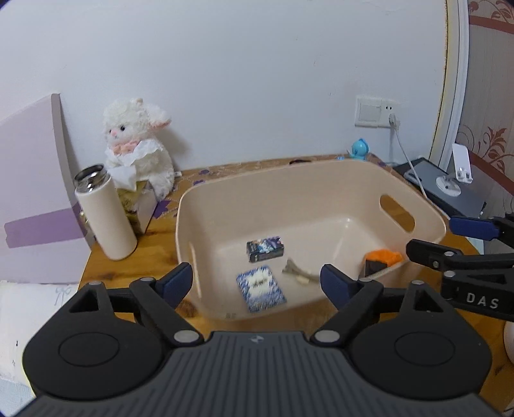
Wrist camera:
How wide does the hand have to open to take the dark card box seen at (266,249)?
30 mm
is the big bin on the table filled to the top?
No, it only has a few small items at the bottom.
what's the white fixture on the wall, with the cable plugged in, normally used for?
It's normally used to supply mains power to plugged-in devices.
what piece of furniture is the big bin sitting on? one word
Table
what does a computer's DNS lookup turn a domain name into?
An IP address
